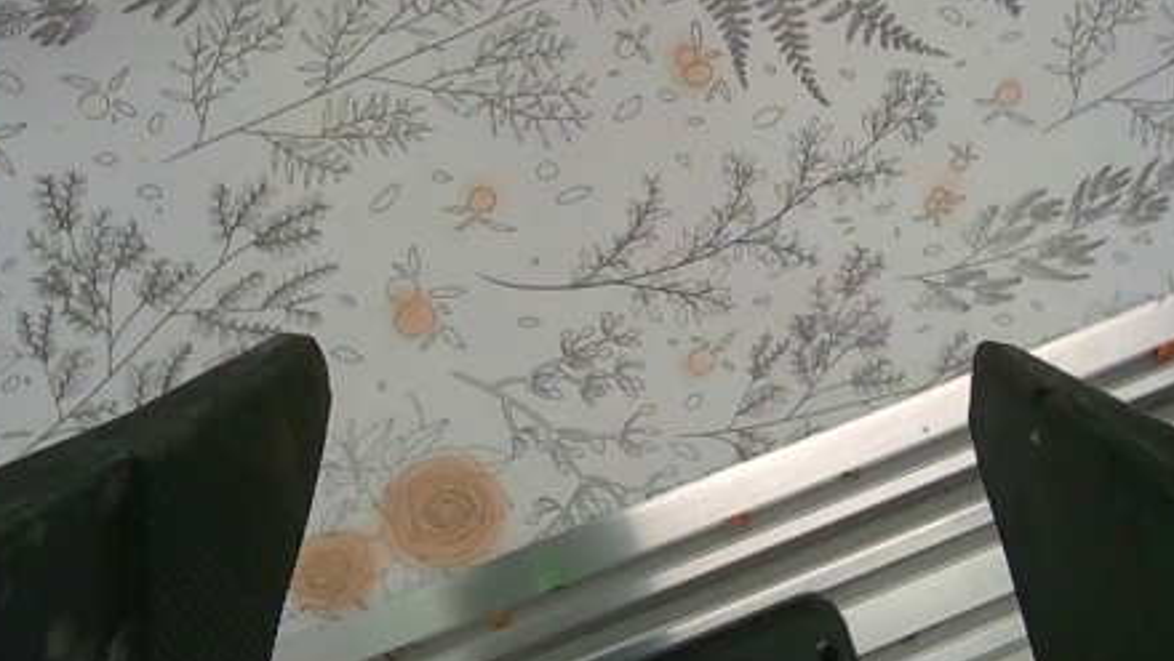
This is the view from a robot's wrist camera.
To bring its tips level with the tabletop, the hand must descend 186 mm.
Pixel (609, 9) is 0 mm above the tabletop.
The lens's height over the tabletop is 329 mm.
